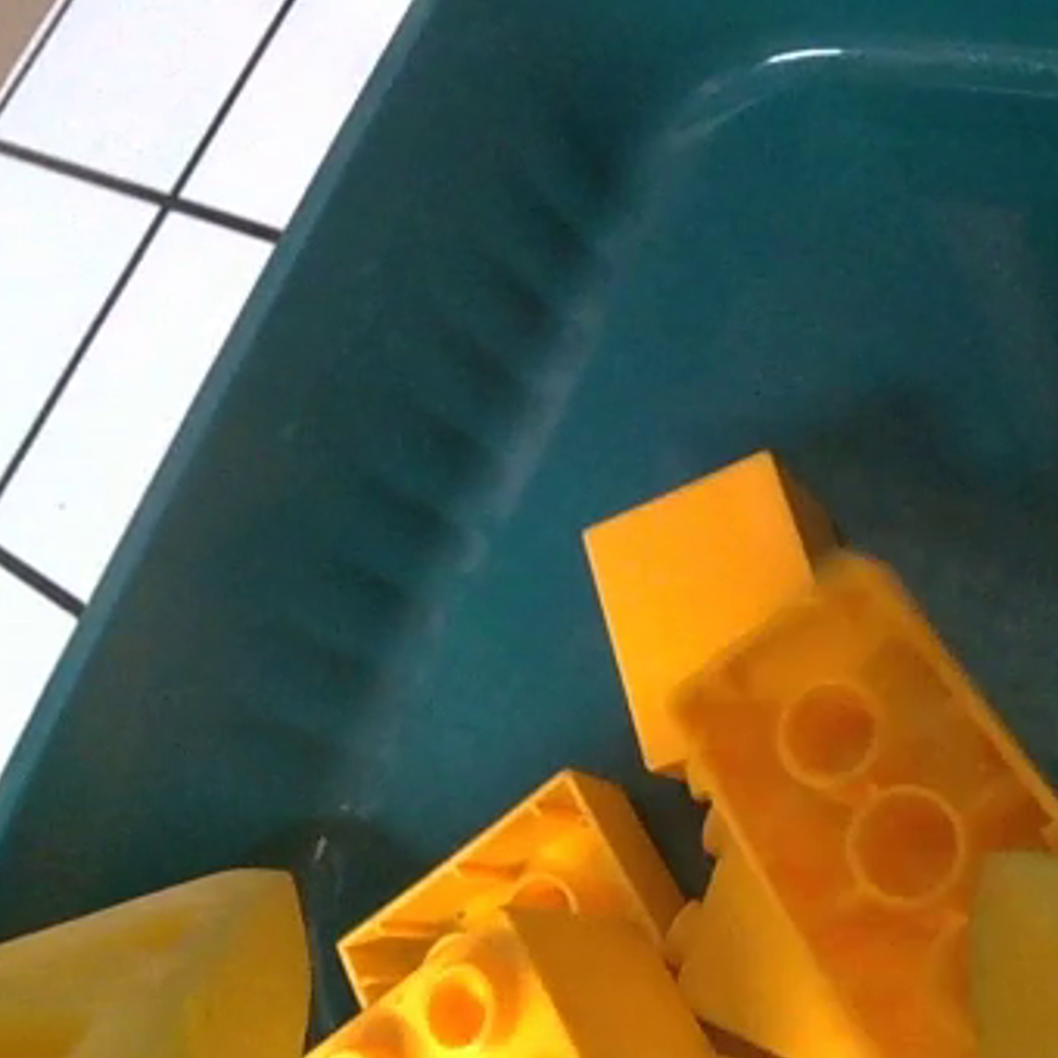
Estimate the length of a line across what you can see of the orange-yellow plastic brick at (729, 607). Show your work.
Actual size ~ 3.1 cm
Edges: (618, 657), (811, 571)
Apparent size = sqrt((811 - 618)**2 + (657 - 571)**2) = 211 px
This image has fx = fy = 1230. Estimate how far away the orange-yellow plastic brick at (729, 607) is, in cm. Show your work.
Depth = focal length * actual size / apparent size = 1230 * 3.1 / 211 = 18.1 cm
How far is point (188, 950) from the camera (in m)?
0.075
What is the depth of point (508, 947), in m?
0.132
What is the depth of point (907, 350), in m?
0.213
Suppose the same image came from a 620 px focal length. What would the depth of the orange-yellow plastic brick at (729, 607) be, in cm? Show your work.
Depth = focal length * actual size / apparent size = 620 * 3.1 / 211 = 9.1 cm
